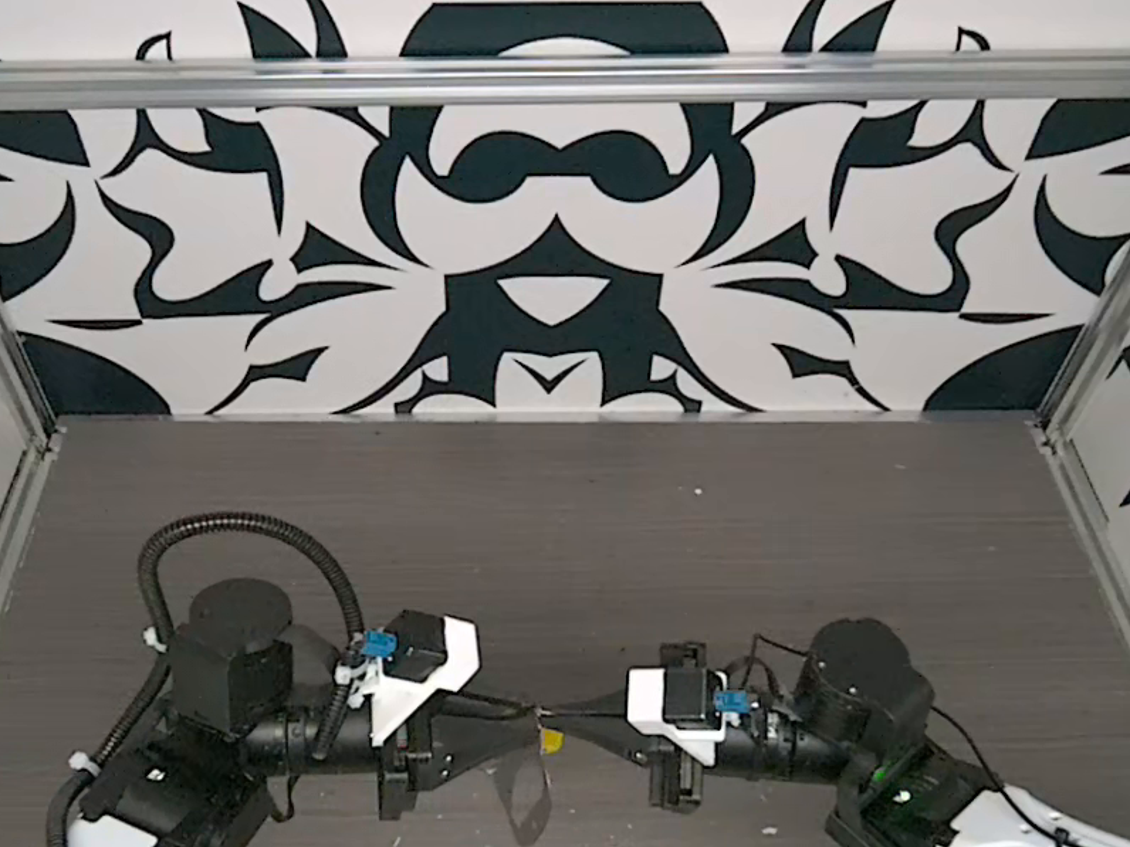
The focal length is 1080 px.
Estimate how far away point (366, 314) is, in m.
1.157
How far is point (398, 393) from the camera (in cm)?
124.2
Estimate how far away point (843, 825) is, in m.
0.634
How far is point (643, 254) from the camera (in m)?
1.119
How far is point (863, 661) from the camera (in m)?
0.604
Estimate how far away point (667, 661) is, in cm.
66.6
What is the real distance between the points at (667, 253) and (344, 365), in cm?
37.7
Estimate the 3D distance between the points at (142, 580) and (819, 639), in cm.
37.1
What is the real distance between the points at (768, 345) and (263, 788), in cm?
82.0
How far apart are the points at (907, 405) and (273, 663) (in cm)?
93.4
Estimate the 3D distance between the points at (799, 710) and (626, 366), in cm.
65.4
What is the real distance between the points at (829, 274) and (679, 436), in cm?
24.8
